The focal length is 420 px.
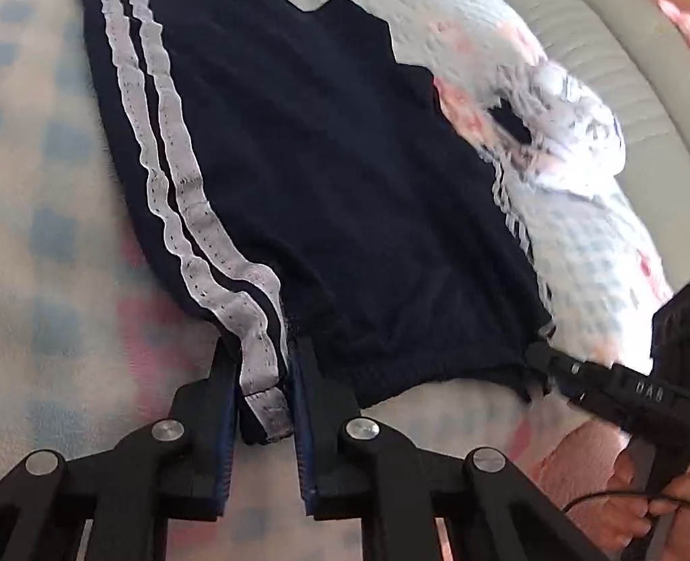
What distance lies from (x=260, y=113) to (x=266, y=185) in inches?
1.30

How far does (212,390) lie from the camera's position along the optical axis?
8.8 cm

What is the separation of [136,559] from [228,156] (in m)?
0.119

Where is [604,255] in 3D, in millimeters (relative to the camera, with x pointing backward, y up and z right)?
(-470, 23, 347)

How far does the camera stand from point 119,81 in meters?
0.108

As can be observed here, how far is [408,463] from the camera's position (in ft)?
0.236

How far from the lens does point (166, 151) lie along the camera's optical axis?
0.113 m

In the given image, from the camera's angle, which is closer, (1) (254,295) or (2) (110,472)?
(2) (110,472)

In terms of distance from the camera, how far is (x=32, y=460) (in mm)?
55

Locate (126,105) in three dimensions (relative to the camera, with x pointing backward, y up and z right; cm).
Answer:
(-10.8, 5.5, -6.7)

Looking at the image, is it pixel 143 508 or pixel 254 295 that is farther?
pixel 254 295

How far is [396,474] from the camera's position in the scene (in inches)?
2.72

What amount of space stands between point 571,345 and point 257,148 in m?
0.315

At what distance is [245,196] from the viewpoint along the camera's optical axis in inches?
5.05

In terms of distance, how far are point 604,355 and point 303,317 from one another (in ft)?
1.229

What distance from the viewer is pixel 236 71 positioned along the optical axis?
144 millimetres

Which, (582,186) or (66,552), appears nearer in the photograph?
(66,552)

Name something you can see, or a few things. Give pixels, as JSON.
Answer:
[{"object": "shorts", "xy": [304, 174]}]
